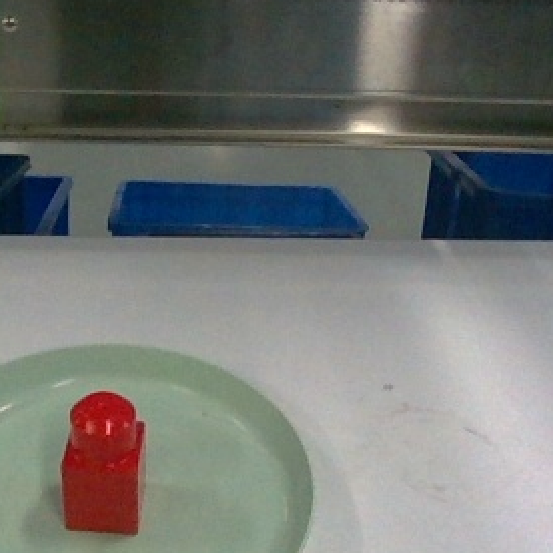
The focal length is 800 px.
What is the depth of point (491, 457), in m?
0.387
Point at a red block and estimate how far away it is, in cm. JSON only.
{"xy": [101, 471], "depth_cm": 31.5}
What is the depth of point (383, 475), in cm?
37.3
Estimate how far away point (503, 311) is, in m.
0.507
